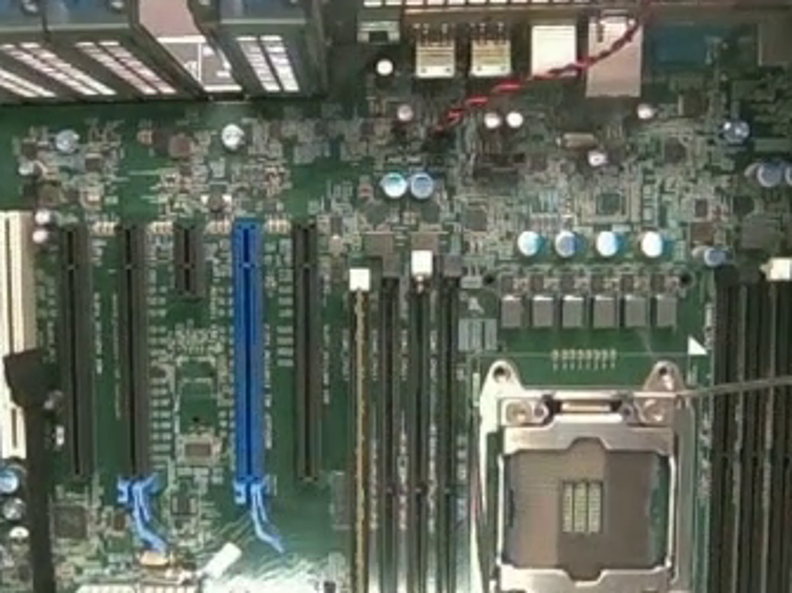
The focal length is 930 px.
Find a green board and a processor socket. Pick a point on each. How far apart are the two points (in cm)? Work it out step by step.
Green board: at (133, 164), depth ≈ 32.7 cm
Processor socket: at (585, 478), depth ≈ 32.2 cm
Difference across the image ≈ 19.2 cm
Depth difference = 32.7 - 32.2 = 0.5 cm
Straight-line distance = √(difference across the image² + depth difference²) = √(19.2² + 0.5²) = 19.2 cm
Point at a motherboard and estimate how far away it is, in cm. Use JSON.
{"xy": [388, 336], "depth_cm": 32.3}
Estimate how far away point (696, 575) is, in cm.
32.5
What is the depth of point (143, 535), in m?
0.320
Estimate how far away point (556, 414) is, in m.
0.320
